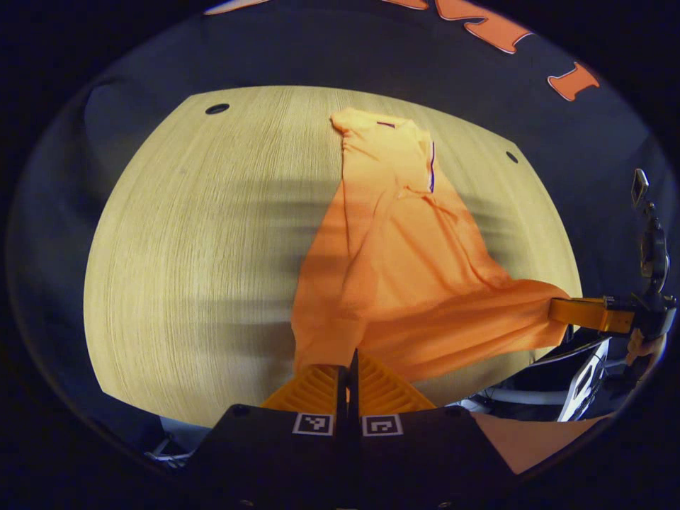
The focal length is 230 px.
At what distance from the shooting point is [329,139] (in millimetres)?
344

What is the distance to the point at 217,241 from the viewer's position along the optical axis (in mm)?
245

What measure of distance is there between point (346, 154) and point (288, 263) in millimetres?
217

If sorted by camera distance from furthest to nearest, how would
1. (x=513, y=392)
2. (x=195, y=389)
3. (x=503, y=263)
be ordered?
(x=513, y=392) → (x=503, y=263) → (x=195, y=389)

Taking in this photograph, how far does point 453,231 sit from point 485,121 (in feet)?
2.020

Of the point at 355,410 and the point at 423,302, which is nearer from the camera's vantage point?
the point at 355,410

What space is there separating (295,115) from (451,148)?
34.8 cm

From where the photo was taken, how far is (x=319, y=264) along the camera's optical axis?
258 mm

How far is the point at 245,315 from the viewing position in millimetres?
221

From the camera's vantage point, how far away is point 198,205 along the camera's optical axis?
25.5 cm

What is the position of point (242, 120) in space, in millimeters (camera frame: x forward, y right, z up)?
(338, -192, 297)

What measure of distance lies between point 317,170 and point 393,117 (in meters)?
0.266

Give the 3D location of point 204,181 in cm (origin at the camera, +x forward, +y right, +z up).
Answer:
(27.1, -19.7, 12.1)

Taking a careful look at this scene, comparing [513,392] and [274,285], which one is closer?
[274,285]

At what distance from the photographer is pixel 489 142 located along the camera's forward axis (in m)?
0.508

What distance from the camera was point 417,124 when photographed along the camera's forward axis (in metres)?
0.433

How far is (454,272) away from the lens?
28.3 centimetres

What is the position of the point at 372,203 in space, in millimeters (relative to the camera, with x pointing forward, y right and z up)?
(298, 43, 79)

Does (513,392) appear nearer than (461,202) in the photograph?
No

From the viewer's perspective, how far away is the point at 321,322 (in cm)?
22.6

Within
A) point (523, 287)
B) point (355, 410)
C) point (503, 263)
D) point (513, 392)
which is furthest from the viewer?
point (513, 392)

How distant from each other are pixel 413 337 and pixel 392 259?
11.0cm

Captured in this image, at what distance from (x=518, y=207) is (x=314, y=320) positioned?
0.519 metres
